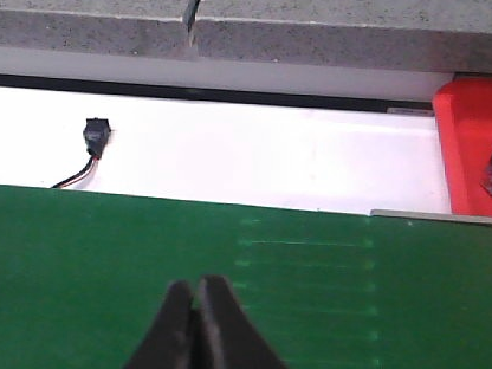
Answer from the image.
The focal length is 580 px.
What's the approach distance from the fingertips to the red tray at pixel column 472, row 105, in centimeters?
38.1 centimeters.
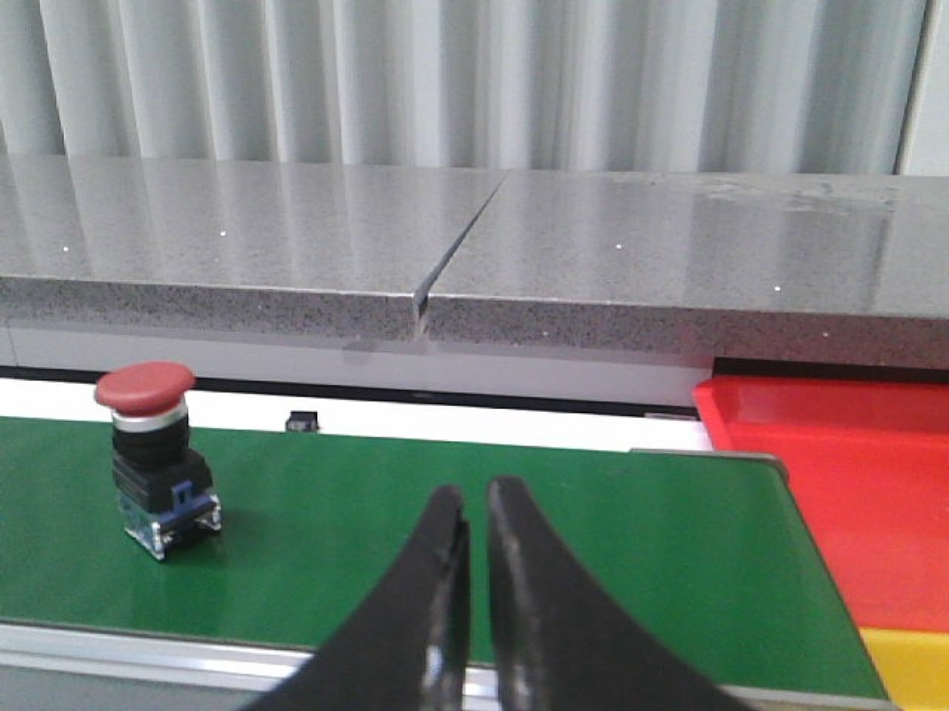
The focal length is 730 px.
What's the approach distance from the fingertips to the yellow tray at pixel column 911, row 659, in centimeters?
15.2 centimeters.
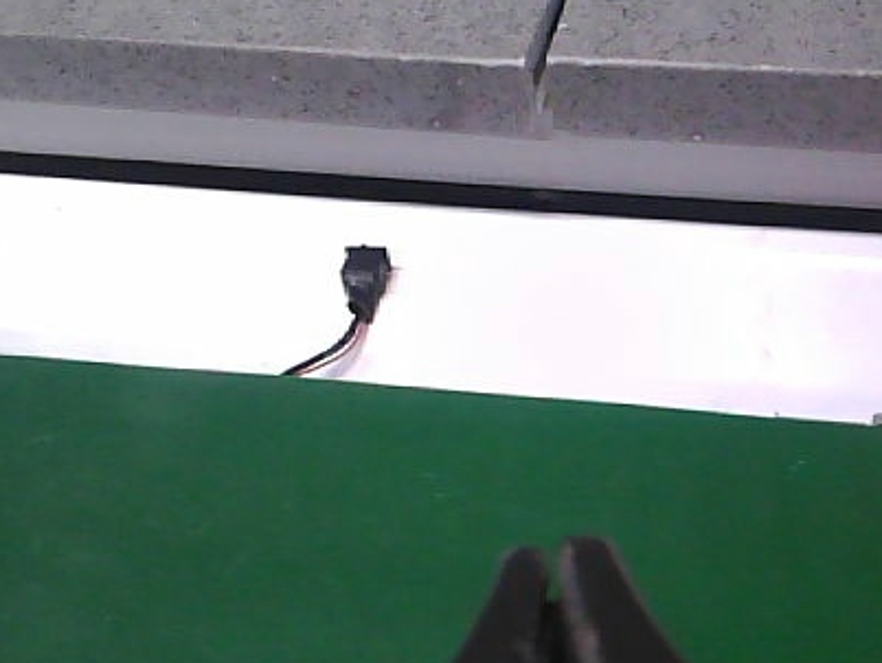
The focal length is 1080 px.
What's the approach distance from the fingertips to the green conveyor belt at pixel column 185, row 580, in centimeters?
19.2 centimeters.
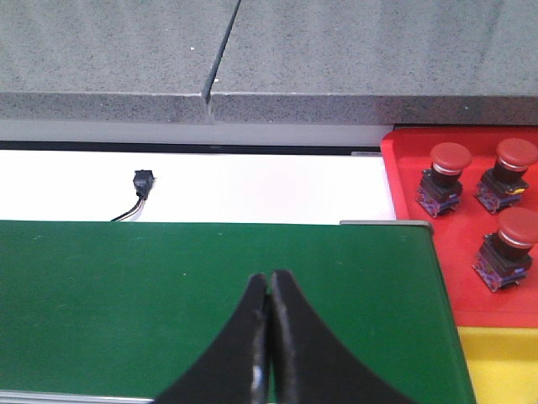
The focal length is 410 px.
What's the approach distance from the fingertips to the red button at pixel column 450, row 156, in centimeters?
29.2 centimeters.
